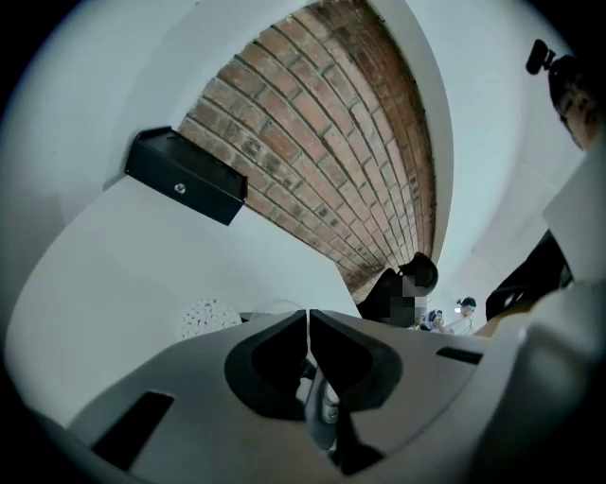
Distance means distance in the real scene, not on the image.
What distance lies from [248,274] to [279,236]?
224 millimetres

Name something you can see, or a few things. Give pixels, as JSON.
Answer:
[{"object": "swab heads", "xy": [208, 318]}]

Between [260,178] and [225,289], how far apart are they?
1.036ft

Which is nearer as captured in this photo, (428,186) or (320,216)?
(320,216)

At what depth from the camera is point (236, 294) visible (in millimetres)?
215

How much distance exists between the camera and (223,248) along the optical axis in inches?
10.11

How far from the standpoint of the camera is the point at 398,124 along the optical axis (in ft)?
1.180

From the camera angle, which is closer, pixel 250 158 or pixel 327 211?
pixel 250 158

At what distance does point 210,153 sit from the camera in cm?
29.3

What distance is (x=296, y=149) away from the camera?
359 mm

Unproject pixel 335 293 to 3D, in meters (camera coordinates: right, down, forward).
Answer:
(0.117, 0.203, 0.516)

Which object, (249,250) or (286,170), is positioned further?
(286,170)

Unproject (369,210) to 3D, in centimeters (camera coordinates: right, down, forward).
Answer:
(28.8, -13.2, 59.4)

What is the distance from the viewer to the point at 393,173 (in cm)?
49.6

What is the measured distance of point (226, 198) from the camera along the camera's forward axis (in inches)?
10.10

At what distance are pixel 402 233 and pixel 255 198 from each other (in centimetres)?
87.4

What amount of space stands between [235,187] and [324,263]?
47.9 centimetres

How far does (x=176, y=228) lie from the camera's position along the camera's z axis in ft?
0.634
